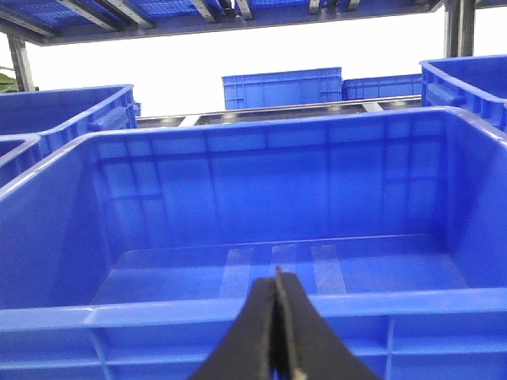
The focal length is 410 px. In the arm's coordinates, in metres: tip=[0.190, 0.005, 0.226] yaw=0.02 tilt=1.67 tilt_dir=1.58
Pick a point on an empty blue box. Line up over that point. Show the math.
Empty blue box: pixel (169, 312)
Where the gripper would land: below the picture
Error right in the picture ≈ -0.053 m
Error up in the picture ≈ 0.068 m
Picture right, in the arm's axes = (cos(yaw), sin(yaw)) = (cos(0.02), sin(0.02)) = (1.000, 0.020)
Picture up, in the arm's axes = (-sin(yaw), cos(yaw)) = (-0.020, 1.000)
Move = error right × picture right + error up × picture up = -0.053 × (1.000, 0.020) + 0.068 × (-0.020, 1.000) = (-0.054, 0.067) m
New position = tip + move = (0.190, 0.005) + (-0.054, 0.067) = (0.136, 0.072) m
Length of the move = √((-0.054)² + 0.067²) = 0.086 m
Lined up before moving (within 0.02 m)? 0.086 ≥ 0.02, so no
